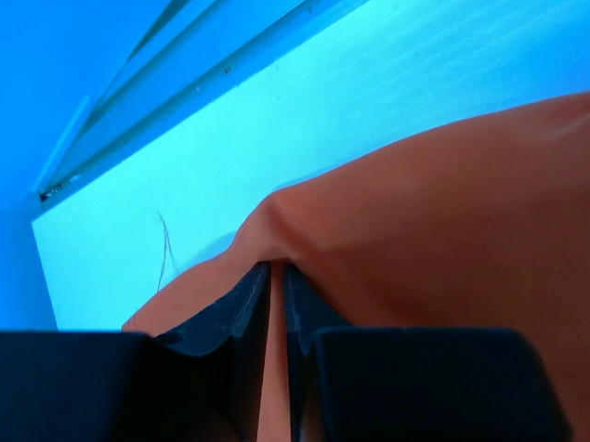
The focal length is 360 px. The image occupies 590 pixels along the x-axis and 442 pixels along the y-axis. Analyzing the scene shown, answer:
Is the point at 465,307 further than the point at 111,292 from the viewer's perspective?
No

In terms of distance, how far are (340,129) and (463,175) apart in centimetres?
4.5

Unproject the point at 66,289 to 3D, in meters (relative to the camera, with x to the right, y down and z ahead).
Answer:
(-0.208, 0.062, 0.323)

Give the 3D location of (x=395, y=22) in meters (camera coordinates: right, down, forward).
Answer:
(0.031, -0.061, 0.112)

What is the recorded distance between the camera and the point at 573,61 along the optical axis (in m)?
0.090

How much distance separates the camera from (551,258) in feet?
0.304

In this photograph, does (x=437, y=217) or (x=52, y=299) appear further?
(x=52, y=299)

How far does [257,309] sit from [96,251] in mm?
219

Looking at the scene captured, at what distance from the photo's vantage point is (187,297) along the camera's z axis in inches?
7.11

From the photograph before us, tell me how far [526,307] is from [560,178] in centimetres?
3.5

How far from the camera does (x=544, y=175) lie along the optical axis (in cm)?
9.1

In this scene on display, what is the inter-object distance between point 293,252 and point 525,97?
8.4 centimetres

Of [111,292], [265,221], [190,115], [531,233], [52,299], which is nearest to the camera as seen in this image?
[531,233]

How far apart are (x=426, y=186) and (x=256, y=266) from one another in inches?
2.56

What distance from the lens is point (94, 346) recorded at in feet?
0.113

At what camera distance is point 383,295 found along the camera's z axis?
0.117 meters

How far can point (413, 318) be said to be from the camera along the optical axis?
113mm

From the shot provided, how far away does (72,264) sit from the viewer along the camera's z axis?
0.995ft

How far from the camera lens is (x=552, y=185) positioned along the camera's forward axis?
0.091 metres

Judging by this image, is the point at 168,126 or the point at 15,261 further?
the point at 15,261

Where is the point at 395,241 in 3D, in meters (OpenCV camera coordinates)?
(0.031, 0.007, 0.113)

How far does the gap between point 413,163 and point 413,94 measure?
0.022 metres

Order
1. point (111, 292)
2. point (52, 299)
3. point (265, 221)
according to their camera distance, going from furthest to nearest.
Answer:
point (52, 299), point (111, 292), point (265, 221)
